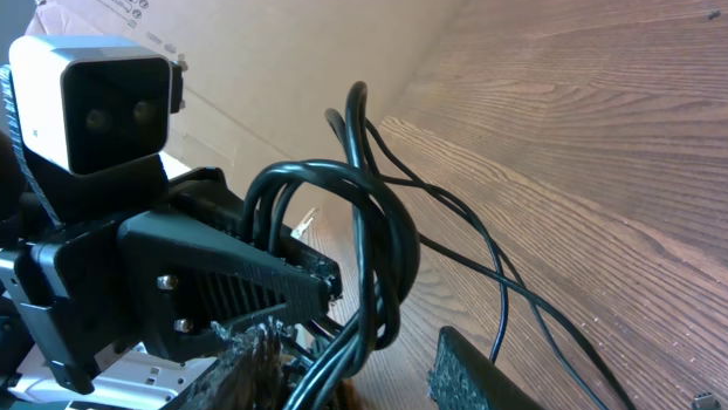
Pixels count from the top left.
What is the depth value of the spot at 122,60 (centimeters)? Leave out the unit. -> 12.9
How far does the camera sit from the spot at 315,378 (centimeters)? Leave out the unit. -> 13.9
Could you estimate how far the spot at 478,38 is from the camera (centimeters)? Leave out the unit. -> 75.9
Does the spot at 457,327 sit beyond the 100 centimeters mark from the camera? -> No.
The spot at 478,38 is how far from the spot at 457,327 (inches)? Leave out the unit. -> 23.4
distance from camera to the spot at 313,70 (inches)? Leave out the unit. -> 34.5
